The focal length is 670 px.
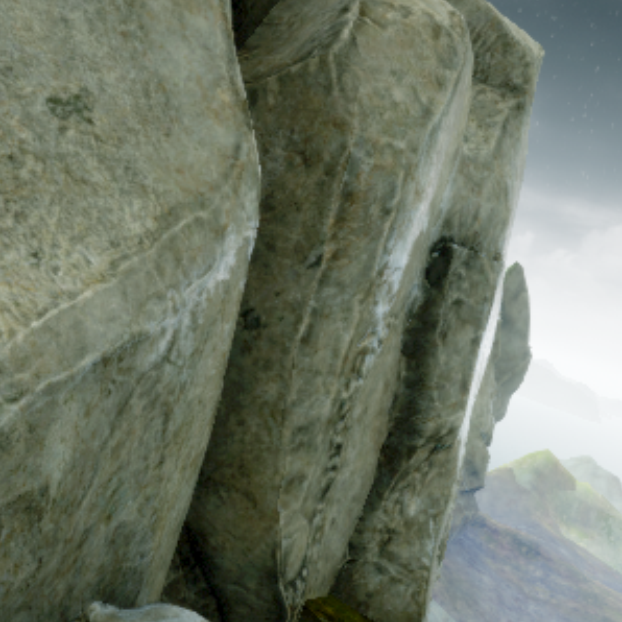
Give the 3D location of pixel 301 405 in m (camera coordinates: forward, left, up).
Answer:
(6.35, 0.10, -0.94)

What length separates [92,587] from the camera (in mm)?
3813

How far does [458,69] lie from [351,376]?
300 cm

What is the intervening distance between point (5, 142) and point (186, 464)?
8.52 ft

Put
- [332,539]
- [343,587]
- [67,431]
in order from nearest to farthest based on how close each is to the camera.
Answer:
[67,431] → [332,539] → [343,587]

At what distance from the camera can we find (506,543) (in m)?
58.7

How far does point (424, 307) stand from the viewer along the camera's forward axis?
341 inches

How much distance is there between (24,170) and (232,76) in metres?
1.77

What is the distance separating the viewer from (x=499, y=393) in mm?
66986

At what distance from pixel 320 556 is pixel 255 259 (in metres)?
3.55

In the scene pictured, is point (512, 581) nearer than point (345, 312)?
No

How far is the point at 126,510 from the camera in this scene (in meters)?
3.93

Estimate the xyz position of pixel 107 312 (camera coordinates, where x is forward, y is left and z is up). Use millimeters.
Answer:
(3284, 1018, -18)

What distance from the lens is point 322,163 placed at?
613 cm

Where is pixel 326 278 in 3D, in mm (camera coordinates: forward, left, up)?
(6243, -118, 247)

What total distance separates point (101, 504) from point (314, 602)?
4498mm

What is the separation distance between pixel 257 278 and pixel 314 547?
3.13 meters

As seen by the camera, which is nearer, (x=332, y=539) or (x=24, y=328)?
(x=24, y=328)

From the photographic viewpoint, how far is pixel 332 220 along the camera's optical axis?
6.15 m

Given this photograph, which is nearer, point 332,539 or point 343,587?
point 332,539

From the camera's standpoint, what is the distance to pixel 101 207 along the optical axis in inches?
142

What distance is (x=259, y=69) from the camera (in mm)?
6639

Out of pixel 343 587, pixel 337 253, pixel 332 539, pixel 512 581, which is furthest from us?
pixel 512 581
